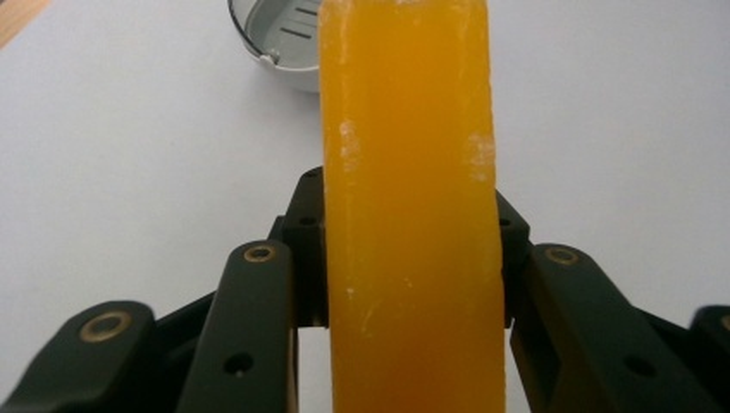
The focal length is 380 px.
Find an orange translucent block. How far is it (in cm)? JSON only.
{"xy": [414, 246], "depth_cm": 7.4}
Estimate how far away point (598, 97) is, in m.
0.231
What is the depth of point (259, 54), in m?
0.198
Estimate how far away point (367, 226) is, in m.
0.074
